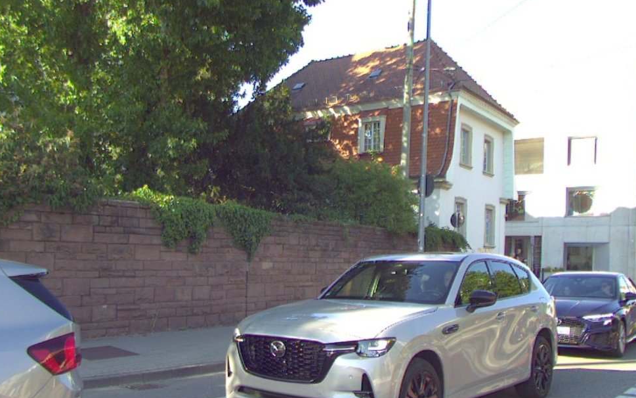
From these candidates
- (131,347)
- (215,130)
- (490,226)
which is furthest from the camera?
(490,226)

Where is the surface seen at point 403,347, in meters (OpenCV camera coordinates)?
(0.69, 1.17, 5.37)

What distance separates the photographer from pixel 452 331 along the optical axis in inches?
238

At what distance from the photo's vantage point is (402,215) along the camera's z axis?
20367mm

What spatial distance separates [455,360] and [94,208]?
7295 mm

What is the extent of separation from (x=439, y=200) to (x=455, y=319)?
20.7m

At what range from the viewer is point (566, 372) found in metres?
9.61

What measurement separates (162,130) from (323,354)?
34.2 feet

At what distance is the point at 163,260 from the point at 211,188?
224 inches

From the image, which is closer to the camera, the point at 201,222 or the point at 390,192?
the point at 201,222

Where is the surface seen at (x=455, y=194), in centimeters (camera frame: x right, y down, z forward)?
(556, -15, 2783)

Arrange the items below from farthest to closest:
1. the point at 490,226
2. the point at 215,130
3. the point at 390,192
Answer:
the point at 490,226 > the point at 390,192 > the point at 215,130

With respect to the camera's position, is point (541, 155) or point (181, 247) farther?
point (541, 155)

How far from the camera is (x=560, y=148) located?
46826 mm

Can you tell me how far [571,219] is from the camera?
151 feet

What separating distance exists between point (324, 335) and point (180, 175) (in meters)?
12.5

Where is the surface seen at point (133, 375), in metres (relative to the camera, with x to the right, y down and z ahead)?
(-2.46, 2.26, 8.33)

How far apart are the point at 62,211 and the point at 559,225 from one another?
41246 millimetres

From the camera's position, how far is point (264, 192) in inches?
737

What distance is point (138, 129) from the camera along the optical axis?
48.2ft

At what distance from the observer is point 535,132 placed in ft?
157

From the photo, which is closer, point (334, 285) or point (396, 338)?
point (396, 338)

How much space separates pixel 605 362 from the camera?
1052 centimetres
